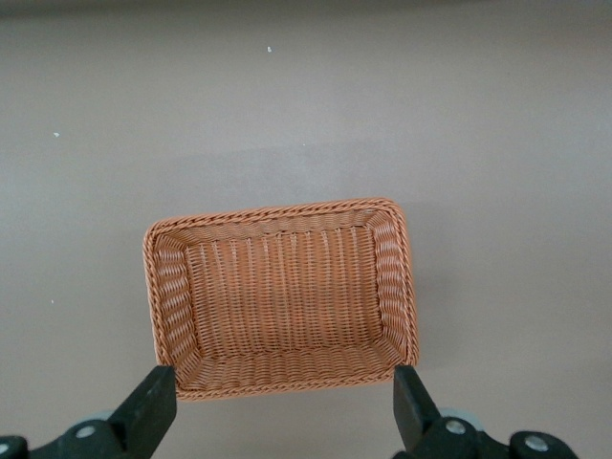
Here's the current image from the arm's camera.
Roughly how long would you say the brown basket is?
It comes to about 33.6 cm.

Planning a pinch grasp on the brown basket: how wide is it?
I'd put it at 23.9 cm.

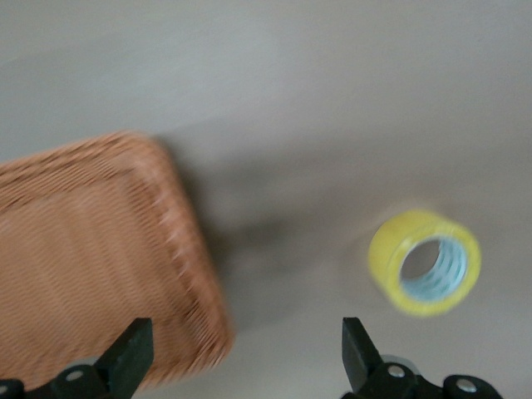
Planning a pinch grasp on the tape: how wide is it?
I'd put it at 12.3 cm.

